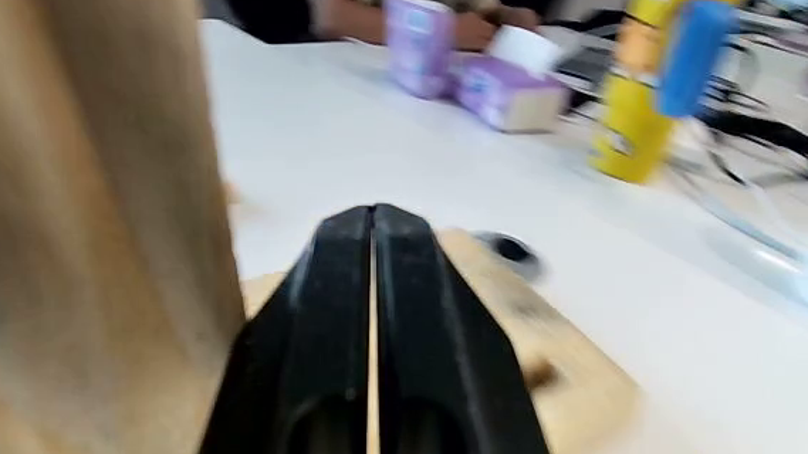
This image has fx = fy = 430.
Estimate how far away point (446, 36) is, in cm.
59.3
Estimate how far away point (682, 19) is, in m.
0.386
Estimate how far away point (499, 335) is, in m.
0.064
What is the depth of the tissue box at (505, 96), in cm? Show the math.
Actual size: about 14.0 cm
Endpoints: (459, 81), (558, 114)
Size in the image = sqrt((558 - 459)^2 + (114 - 81)^2) = 104 px
Depth = focal length * actual size / size in the image = 430 * 14.0 / 104 = 57.9 cm
